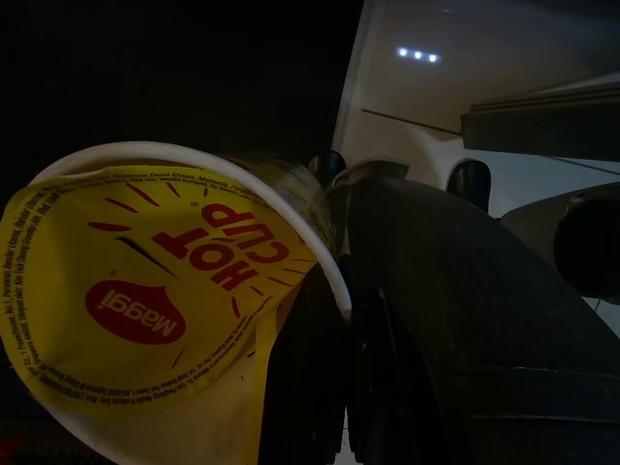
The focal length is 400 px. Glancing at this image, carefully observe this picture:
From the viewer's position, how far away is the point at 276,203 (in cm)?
7.5

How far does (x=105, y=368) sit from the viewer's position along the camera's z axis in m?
0.11

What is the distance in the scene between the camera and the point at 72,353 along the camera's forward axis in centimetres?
10.3

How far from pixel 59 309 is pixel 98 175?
39 millimetres

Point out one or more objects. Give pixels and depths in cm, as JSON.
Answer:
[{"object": "noodle cup", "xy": [164, 300], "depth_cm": 12.2}]

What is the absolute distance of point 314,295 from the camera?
7.9 cm

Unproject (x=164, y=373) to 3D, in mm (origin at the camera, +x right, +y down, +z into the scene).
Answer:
(-45, 44, 120)

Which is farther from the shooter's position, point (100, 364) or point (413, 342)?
point (100, 364)

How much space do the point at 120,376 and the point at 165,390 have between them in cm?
1.4

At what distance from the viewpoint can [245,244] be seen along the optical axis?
126 mm

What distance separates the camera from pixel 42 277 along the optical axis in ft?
0.31

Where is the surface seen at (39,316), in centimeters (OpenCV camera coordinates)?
(-6.6, 2.2, 9.6)

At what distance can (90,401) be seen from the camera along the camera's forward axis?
0.344ft

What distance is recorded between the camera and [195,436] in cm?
11.3

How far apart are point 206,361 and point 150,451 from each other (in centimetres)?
2.9

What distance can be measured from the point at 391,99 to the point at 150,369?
552 mm

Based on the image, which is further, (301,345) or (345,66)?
(345,66)
